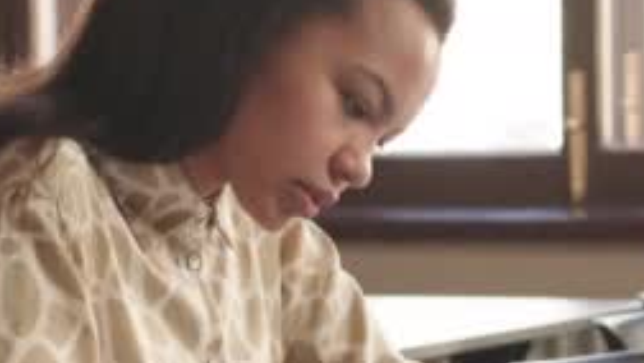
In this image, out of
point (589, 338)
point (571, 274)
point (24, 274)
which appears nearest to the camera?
point (24, 274)

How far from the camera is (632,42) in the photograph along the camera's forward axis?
212 inches

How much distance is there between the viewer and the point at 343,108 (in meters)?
1.53

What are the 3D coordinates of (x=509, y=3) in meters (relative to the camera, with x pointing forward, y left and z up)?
(5.55, -0.47, 0.45)

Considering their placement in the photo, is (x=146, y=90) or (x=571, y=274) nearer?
(x=146, y=90)

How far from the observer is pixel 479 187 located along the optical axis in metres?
5.58

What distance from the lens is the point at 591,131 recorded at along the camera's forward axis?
5.41m

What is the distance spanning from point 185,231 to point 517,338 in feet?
7.72

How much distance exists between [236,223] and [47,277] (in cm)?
30

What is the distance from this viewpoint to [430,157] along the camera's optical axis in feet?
18.5

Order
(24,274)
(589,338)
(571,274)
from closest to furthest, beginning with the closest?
(24,274)
(589,338)
(571,274)

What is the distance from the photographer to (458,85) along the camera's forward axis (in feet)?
18.4

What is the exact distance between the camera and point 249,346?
68.4 inches

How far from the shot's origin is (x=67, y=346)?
1476 mm

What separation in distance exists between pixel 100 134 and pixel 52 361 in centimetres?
21

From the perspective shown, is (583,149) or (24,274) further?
(583,149)

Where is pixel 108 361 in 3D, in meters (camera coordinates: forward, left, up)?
(1.58, 0.15, -0.13)

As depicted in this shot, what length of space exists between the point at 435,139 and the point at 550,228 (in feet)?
1.71

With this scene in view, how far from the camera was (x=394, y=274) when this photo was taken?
219 inches

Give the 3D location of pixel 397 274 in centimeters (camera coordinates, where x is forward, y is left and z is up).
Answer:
(555, -19, -23)

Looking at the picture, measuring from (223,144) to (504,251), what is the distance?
12.5 ft

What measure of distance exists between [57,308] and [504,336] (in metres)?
2.46

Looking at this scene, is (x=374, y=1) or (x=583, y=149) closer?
(x=374, y=1)
